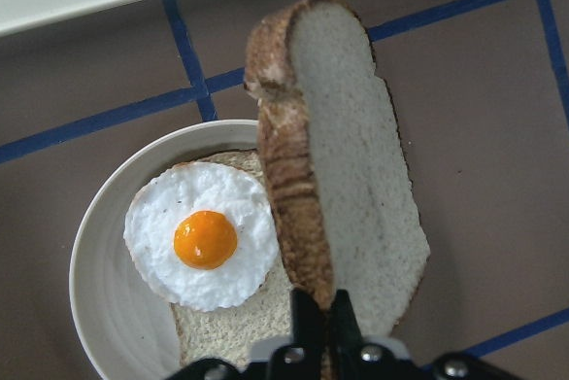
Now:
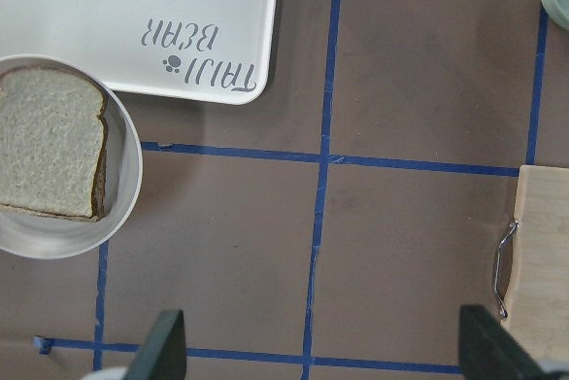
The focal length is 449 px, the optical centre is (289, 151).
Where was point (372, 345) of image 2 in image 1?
out of view
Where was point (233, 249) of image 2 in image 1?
[457, 177]
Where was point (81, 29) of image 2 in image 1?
out of view
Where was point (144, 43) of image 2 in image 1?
out of view
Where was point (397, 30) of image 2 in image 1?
out of view
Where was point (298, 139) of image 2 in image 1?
out of view
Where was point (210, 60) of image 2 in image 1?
out of view
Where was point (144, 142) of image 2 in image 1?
hidden
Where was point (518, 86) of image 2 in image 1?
out of view
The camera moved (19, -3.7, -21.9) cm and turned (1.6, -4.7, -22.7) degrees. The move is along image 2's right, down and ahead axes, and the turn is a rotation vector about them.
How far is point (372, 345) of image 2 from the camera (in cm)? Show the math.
Match in image 1: out of view, so can't triangulate
Depth by eye ≈ 53.2 cm
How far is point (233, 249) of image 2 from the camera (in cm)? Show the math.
Match in image 1: (457, 177)
Lens distortion: small
Corrected for the turn = (457, 177) rotated by (-1.6, 4.7, 22.7) degrees = (473, 263)
Parallax in x = 473 − 233 = 240 px
Pixels from centre = 473 − 289 = 184 px
Depth = (focal length × move right − pixels from centre × move ahead) / parallax = (449 × 19 − 184 × (-21.9)) / 240 = (8531 − (-4029.6)) / 240 = 12560.6 / 240 = 52.3 cm
